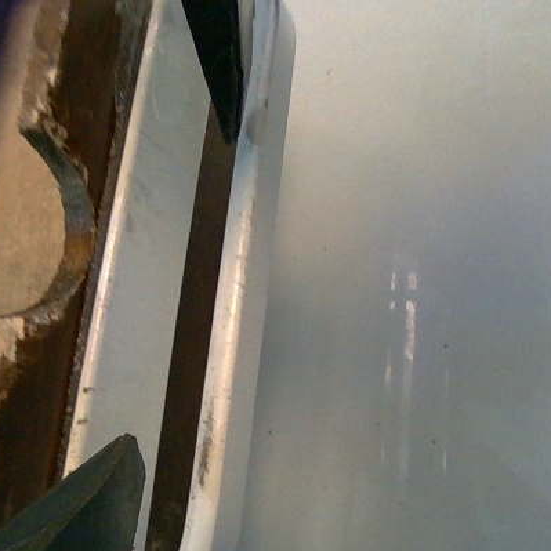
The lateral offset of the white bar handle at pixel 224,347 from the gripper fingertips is 27 mm to the left.
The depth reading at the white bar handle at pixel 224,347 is 112 mm.
